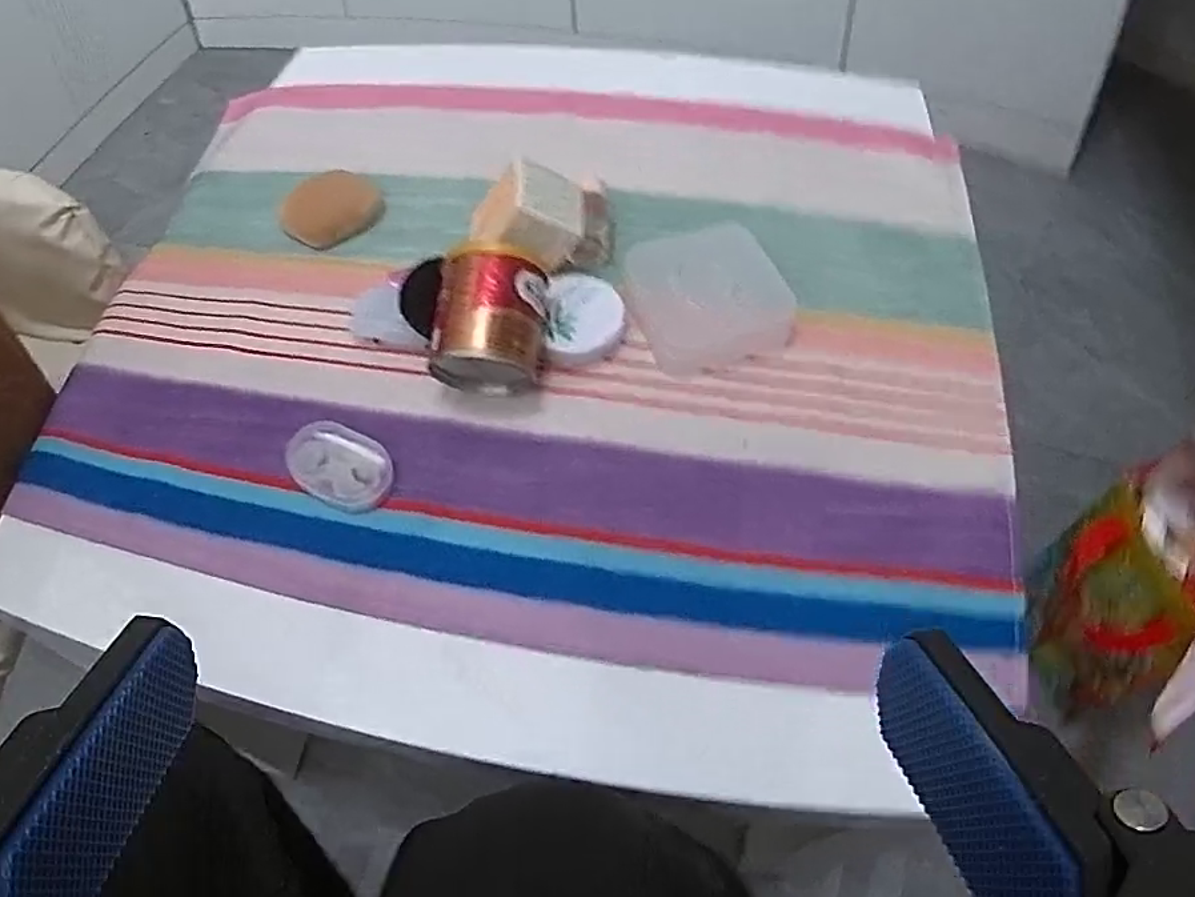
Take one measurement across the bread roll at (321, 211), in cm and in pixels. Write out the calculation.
Physical size ≈ 7.0 cm
Endpoints: (283, 231), (377, 184)
Size in the image = √((377 − 283)² + (231 − 184)²) = 105 px
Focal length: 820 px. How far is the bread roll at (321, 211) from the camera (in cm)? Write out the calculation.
Distance = focal length × physical size / size in the image = 820 × 7.0 / 105 = 54.7 cm
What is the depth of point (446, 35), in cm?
144.7
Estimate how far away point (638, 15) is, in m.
1.28
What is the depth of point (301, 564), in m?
0.38
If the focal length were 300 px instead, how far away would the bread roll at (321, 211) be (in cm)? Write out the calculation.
Distance = focal length × physical size / size in the image = 300 × 7.0 / 105 = 20.0 cm
